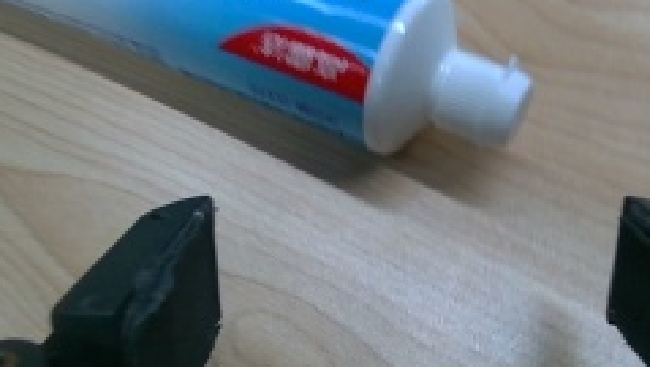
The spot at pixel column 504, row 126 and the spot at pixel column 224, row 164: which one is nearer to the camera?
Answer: the spot at pixel column 504, row 126
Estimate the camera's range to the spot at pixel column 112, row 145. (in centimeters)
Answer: 15.7 centimeters
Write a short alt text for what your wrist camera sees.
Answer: A blue tube with a white cap and a red label lies on a light wooden surface beyond two black gripper fingers.
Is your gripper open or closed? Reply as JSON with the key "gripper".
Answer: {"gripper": "open"}
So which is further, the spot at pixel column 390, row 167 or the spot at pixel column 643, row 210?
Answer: the spot at pixel column 390, row 167
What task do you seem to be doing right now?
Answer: Probably reaching to pick something up
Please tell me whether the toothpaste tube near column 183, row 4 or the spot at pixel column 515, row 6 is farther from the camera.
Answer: the spot at pixel column 515, row 6
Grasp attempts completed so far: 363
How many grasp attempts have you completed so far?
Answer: 363 grasp attempts
